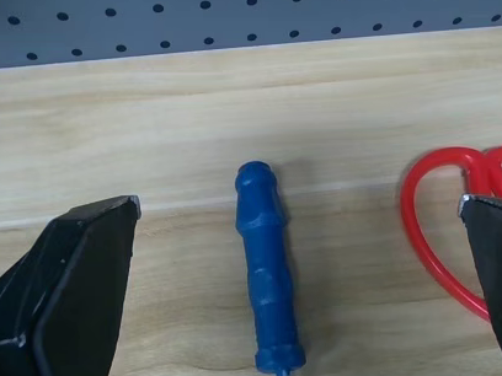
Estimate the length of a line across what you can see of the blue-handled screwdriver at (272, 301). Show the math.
Physical size ≈ 1.6 cm
Opposite edges: (252, 305), (293, 299)
Size in the image = √((293 - 252)² + (305 - 299)²) = 41 px
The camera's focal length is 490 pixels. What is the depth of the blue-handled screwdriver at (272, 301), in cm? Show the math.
Distance from the camera = focal length · physical size / size in the image = 490 · 1.6 / 41 = 19.1 cm
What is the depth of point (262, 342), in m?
0.18
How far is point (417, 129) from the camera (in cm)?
24.4
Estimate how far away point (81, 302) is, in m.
0.07
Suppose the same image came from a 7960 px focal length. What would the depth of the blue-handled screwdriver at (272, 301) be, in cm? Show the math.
Distance from the camera = focal length · physical size / size in the image = 7960 · 1.6 / 41 = 310.6 cm
